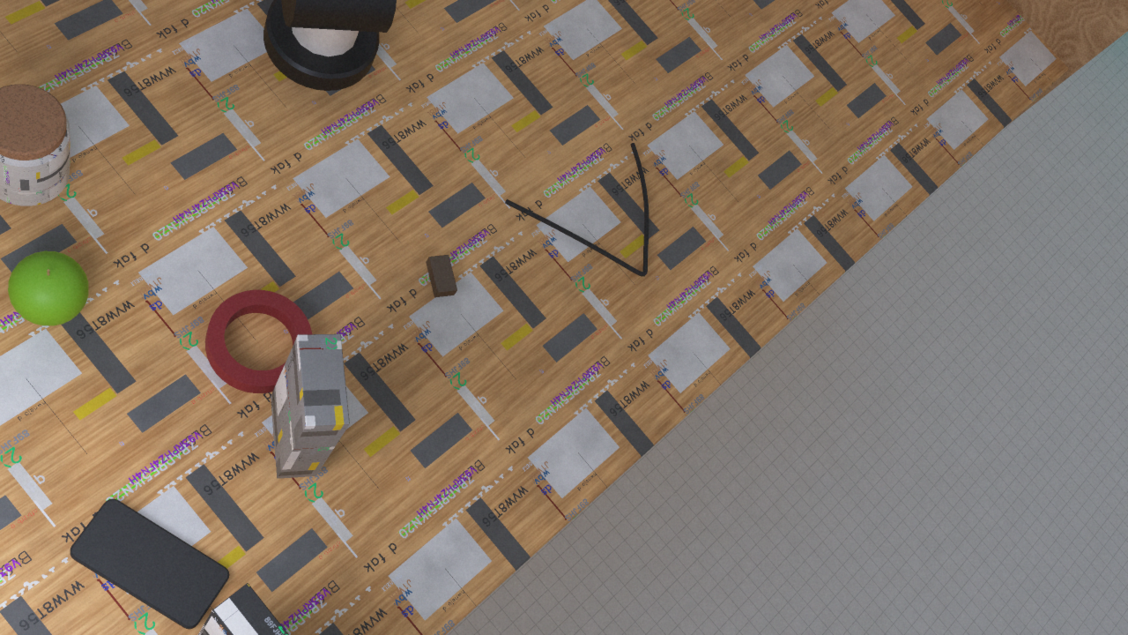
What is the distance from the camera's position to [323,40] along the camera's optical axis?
1.472m

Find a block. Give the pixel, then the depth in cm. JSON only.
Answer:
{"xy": [441, 276], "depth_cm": 146.4}

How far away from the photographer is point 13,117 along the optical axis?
125.7 cm

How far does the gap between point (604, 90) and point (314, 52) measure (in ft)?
1.284

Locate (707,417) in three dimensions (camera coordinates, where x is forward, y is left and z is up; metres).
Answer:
(2.415, -0.275, -0.192)

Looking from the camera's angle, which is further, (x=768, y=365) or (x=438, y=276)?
(x=768, y=365)

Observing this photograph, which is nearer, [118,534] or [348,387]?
[118,534]

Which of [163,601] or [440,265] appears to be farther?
[440,265]

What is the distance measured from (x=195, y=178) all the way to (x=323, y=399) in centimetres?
38.6

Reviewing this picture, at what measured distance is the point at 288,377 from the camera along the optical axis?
1.248 metres

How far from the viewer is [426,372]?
56.30 inches

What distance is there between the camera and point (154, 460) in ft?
4.231

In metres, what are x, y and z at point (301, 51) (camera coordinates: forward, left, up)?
(1.492, 0.311, 0.315)

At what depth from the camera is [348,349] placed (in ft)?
4.619

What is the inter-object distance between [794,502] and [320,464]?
1.326 m

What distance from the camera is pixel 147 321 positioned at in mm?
1342

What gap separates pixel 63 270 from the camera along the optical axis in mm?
1262

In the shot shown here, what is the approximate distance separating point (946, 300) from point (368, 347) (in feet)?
5.527
